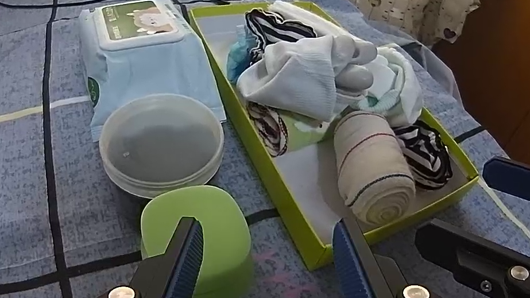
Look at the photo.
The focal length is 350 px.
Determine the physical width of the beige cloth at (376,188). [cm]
4.5 centimeters
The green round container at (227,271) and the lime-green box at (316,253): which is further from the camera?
the lime-green box
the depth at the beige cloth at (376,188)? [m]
0.199 meters
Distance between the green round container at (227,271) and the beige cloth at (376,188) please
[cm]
10.4 centimeters
